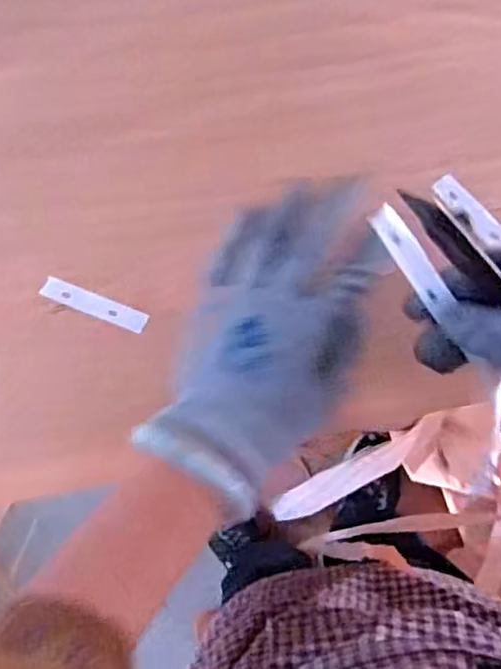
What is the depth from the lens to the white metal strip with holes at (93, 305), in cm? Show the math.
Opposite edges: (42, 284), (145, 325)
Physical size parallel to the image plane ≈ 7.0 cm
Size in pixels = √((145 - 42)² + (325 - 284)²) = 111 px
Focal length ≈ 650 px
Distance from the camera = focal length × physical size / size in pixels = 650 × 7.0 / 111 = 41.0 cm
